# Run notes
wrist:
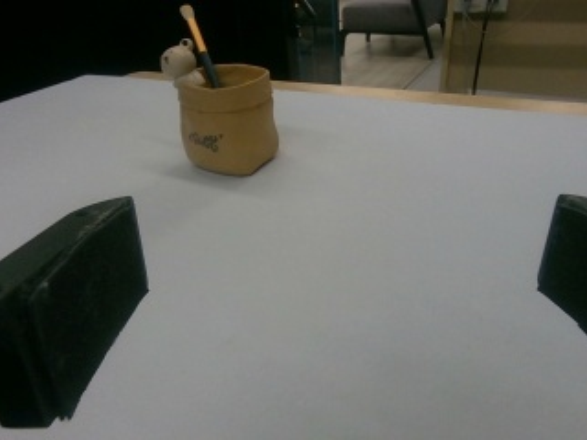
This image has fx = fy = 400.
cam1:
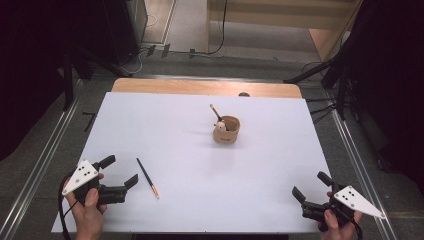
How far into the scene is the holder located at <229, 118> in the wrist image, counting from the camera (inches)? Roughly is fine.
12 in
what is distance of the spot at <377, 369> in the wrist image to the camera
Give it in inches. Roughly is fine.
7 in
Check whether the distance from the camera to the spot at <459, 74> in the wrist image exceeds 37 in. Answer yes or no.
yes
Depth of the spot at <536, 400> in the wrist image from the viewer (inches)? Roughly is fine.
6 in
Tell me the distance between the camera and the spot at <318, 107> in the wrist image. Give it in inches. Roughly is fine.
19 in
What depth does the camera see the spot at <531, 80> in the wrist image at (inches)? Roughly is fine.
54 in
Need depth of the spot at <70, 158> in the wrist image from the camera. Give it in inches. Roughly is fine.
17 in
